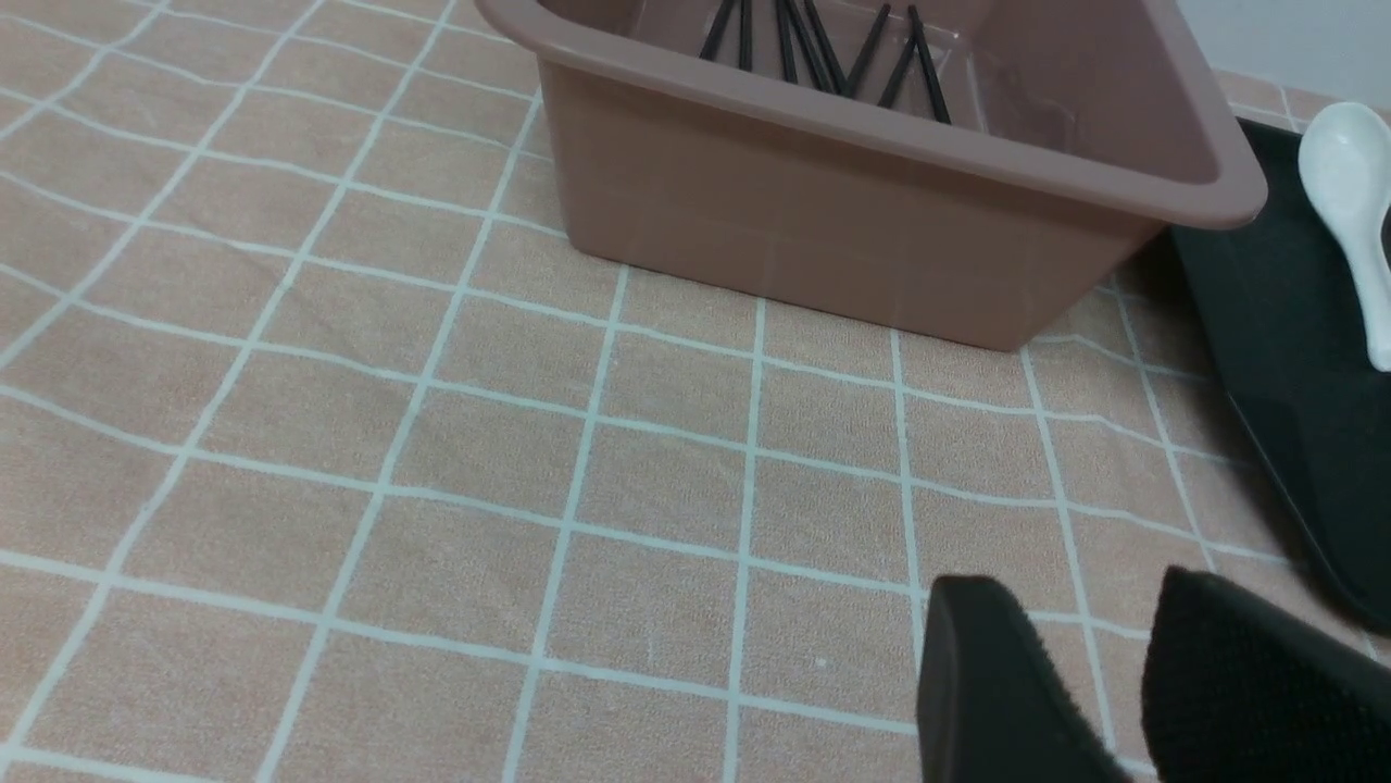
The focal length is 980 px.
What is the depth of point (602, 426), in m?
0.33
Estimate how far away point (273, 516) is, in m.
0.28
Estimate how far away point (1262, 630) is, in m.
0.10
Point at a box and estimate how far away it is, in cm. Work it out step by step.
Pixel: (869, 218)
Opposite edges: (559, 175), (1262, 175)
Size in the image = 1262 − 559 = 703 px
Actual size ≈ 22.7 cm
Depth = focal length × actual size ÷ size in the image = 980 × 22.7 ÷ 703 = 31.6 cm
